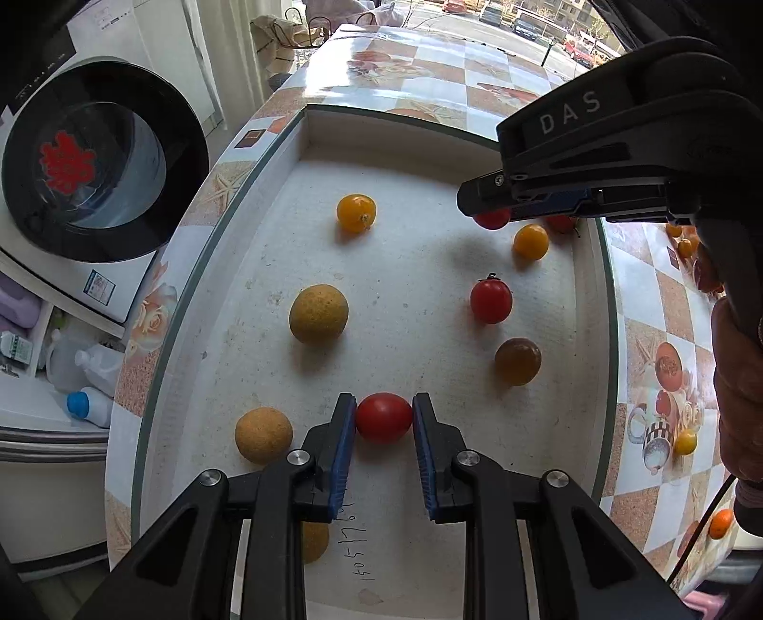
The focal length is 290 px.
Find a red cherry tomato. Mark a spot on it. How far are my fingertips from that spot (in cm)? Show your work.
Where the fingertips would meet: pixel (383, 402), depth ≈ 13.1 cm
Red cherry tomato: pixel (491, 300), depth ≈ 13.5 cm
Ahead = object depth − fingertip depth = 13.5 − 13.1 = 0.4 cm
Right of the fingertips ≈ 5.2 cm
Down from the fingertips ≈ -4.7 cm
Straight-line distance = √(ahead² + right² + down²) = √(0.4² + 5.2² + (-4.7)²) = 7.0 cm
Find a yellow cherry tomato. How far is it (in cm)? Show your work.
Location: (356, 210)
Edges: (336, 213), (375, 213)
Apparent size = 375 − 336 = 39 px
Real size ≈ 2.1 cm
Depth = focal length × real size / apparent size = 290 × 2.1 / 39 = 15.6 cm
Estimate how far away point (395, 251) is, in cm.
15.9
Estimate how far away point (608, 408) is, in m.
0.112
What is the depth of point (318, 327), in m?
0.120
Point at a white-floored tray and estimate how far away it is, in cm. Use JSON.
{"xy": [411, 336], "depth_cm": 14.4}
